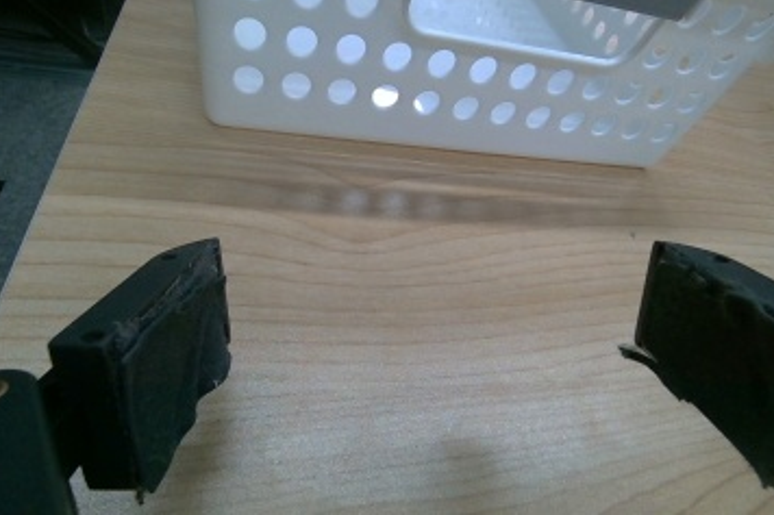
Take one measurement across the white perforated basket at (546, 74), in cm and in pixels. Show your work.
Physical size ≈ 19.1 cm
Edges: (203, 80), (733, 80)
Size in pixels = 733 − 203 = 530 px
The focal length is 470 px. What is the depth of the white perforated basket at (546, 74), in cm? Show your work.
Distance = focal length × physical size ÷ size in pixels = 470 × 19.1 ÷ 530 = 16.9 cm
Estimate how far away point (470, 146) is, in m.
0.186
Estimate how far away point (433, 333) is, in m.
0.135
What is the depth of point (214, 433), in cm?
10.5
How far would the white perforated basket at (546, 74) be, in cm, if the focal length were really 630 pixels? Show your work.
Distance = focal length × physical size ÷ size in pixels = 630 × 19.1 ÷ 530 = 22.7 cm
